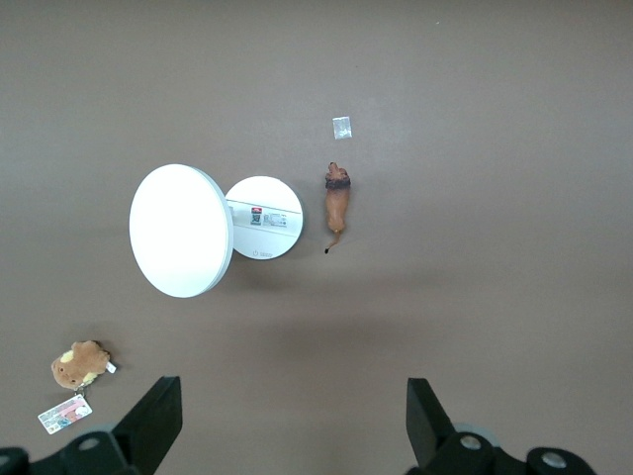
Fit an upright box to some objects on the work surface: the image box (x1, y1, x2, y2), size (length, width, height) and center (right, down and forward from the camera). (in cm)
- round white lamp: [130, 164, 303, 298], [13.8, 11.2, 25.8], [-9.7, -1.6, 44.2] cm
- brown animal figurine: [324, 162, 351, 253], [11.5, 3.0, 7.1], [2.9, -3.9, 52.8] cm
- brown plush toy: [51, 340, 110, 390], [7.2, 6.0, 4.4], [-35.5, 19.1, 58.5] cm

